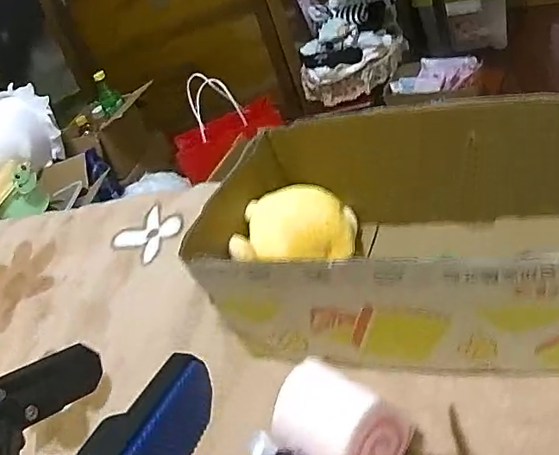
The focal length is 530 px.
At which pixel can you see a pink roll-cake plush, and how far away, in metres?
[340, 430], 0.245 metres

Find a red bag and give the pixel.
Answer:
[223,136]

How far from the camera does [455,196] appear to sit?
0.39m

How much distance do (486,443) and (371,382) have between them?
0.09 m

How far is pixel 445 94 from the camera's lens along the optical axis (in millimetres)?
1218

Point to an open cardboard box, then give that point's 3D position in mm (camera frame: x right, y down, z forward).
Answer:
[430,318], at (82, 51, 282)

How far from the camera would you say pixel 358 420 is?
242 mm

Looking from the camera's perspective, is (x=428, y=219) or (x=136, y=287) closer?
(x=428, y=219)

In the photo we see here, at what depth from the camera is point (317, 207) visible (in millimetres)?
393

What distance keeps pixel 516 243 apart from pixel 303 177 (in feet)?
0.58

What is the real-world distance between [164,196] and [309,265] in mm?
382

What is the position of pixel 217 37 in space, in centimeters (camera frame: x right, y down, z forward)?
(-20.3, -55.0, 150.8)

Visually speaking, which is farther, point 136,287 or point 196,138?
point 196,138

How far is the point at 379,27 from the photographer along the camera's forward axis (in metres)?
1.39

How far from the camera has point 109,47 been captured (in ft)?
5.29

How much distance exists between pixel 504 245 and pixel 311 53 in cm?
109.1

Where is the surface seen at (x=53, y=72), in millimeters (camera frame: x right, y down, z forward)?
(-853, -533, 1762)

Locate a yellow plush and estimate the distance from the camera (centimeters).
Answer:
(301, 227), 38.0 centimeters

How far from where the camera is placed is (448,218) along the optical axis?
406 millimetres

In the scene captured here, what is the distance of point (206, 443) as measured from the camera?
353 mm

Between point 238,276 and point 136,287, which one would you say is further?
point 136,287
